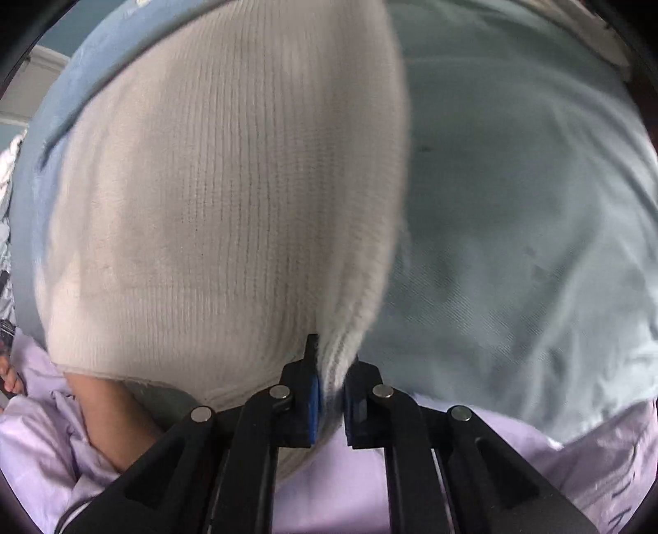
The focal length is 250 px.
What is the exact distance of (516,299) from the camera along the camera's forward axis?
0.286ft

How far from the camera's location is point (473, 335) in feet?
0.305

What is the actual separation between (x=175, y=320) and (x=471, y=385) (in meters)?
0.141

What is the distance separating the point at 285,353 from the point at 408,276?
2.29 inches

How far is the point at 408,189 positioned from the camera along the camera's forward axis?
0.091 metres

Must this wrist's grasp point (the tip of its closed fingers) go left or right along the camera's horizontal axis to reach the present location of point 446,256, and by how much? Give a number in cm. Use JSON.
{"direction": "right", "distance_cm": 4.4}

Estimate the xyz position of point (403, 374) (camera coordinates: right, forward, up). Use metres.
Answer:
(0.031, 0.099, -0.041)

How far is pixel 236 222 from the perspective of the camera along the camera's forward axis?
0.091 meters

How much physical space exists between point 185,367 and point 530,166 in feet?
0.612

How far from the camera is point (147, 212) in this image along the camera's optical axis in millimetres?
94

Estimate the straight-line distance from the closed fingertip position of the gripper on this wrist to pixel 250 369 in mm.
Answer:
46

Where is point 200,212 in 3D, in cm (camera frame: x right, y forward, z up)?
(-5.4, 9.0, 2.7)

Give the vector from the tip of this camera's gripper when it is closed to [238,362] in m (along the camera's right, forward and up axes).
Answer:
(-0.042, -0.027, -0.001)

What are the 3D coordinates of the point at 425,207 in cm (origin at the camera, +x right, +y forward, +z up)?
(3.7, 9.1, 2.8)

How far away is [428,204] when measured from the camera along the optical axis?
91 millimetres

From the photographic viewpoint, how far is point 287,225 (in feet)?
0.299

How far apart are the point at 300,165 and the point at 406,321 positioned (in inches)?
2.89

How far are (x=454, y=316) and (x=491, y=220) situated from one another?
0.140ft

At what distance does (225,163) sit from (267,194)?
0.023 meters

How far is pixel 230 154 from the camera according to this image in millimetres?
85

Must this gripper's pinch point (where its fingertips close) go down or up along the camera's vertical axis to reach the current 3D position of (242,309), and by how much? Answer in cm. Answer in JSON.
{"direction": "up", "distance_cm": 2.4}

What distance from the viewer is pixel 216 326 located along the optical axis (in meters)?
0.102
